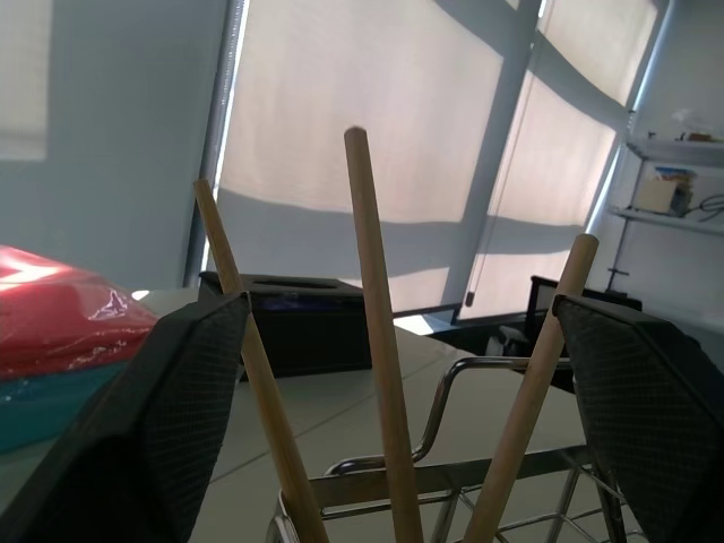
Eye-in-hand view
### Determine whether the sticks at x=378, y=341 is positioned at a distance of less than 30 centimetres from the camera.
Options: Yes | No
Yes

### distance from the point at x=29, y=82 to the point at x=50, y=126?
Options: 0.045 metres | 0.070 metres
0.070 metres

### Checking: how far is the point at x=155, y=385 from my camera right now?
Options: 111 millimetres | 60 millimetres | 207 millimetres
60 millimetres

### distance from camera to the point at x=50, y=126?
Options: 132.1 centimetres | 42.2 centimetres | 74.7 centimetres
74.7 centimetres

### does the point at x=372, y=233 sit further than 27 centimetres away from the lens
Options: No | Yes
No

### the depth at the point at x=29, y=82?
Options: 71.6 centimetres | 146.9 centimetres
71.6 centimetres

